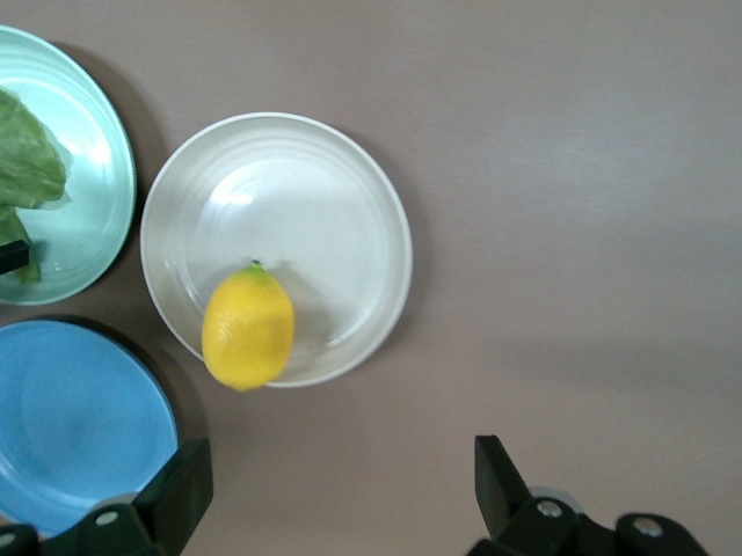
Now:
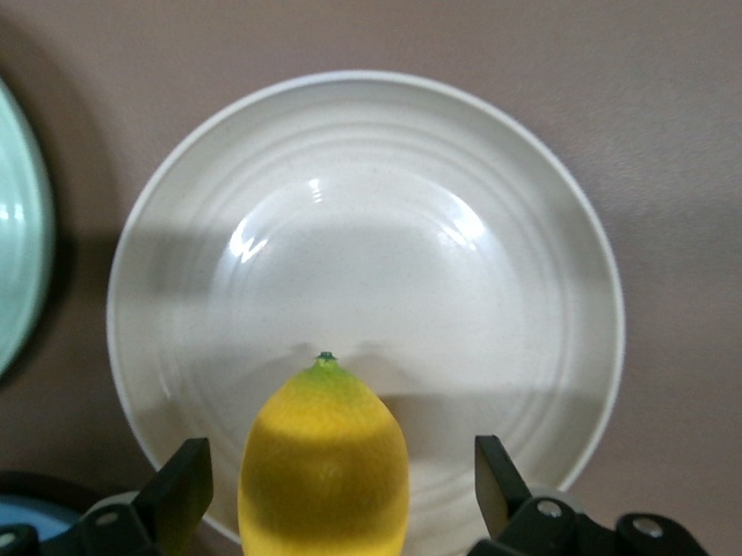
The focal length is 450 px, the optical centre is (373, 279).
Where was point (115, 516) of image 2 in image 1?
on the gripper
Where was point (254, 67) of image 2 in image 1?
[234, 96]
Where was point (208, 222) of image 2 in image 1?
[200, 183]
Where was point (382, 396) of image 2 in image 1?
[289, 292]
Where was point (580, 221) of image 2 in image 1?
[398, 205]
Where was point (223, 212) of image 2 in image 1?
[209, 178]
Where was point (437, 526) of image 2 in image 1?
[311, 365]
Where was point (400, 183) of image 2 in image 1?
[308, 173]
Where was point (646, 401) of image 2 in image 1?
[436, 311]
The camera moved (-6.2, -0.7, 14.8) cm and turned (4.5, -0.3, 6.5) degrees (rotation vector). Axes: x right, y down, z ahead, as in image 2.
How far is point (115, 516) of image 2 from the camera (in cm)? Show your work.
Match in image 1: it moves with the camera, so can't triangulate
Estimated depth ≈ 10.3 cm
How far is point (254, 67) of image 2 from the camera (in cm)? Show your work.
Match in image 1: (234, 96)
Lens distortion: small
With the camera's turn undone = (234, 96) rotated by (-4.5, 0.3, -6.5) degrees = (223, 152)
Parallax in y = 152 - 67 = 85 px
Pixels from centre = 152 - 279 = -127 px
Depth = (focal length × move down - pixels from centre × move ahead) / parallax = (450 × (-0.7) - (-127) × 14.8) / 85 = (-315 - (-1879.6)) / 85 = 1564.6 / 85 = 18.4 cm
